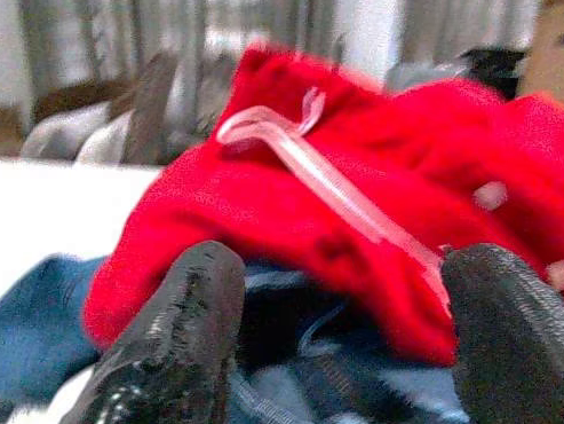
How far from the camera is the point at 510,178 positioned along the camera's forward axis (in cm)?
19.6

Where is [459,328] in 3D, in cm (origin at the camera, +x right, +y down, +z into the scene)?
(3.5, 2.3, 8.8)

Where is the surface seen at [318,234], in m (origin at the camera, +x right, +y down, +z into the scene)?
(0.015, 0.009, 0.185)

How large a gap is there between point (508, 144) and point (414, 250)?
64 millimetres

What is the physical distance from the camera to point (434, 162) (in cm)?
22.3

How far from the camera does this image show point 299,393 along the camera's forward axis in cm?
19.1

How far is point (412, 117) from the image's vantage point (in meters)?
0.248

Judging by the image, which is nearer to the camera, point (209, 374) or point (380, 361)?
point (209, 374)

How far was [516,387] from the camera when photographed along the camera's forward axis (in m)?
0.065

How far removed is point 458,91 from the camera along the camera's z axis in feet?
1.001

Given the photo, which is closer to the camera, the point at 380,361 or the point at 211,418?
the point at 211,418

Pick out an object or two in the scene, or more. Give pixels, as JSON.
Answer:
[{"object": "hanger", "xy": [331, 182]}]

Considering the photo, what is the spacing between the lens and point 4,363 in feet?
0.924

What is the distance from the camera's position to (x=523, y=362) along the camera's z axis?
63mm

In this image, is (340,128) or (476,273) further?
(340,128)

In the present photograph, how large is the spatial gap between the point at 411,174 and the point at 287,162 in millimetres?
61

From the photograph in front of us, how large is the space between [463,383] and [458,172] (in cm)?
14.7
